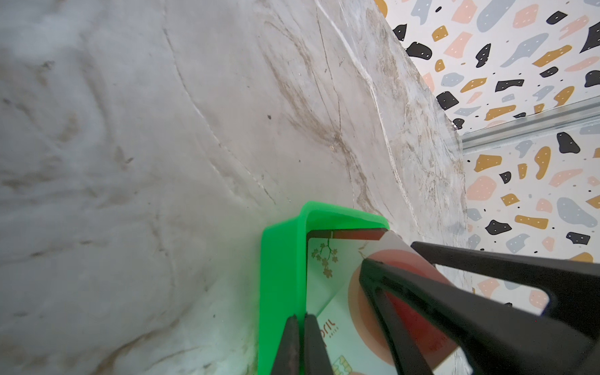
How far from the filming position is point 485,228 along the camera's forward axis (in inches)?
20.80

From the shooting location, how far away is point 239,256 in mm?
124

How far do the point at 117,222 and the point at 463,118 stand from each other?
0.65 meters

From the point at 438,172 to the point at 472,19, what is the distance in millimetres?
208

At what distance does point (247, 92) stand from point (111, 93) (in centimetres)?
6.8

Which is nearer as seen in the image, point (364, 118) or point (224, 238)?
point (224, 238)

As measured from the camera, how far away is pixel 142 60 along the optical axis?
107mm

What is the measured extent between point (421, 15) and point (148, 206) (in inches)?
16.27

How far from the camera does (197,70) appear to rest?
0.407 ft

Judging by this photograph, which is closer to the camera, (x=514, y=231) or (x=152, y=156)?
(x=152, y=156)

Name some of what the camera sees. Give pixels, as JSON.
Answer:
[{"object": "white gold-blossom card", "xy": [322, 269]}]

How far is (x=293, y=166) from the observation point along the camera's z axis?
161 mm

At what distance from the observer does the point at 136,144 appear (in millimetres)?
100

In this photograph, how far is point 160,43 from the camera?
0.372 feet

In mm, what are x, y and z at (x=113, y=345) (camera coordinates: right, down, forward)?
(-71, 56, 83)

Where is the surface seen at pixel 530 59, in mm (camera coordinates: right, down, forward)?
(376, -194, 383)

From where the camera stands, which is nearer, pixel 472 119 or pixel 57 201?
pixel 57 201

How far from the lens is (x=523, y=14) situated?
12.87 inches
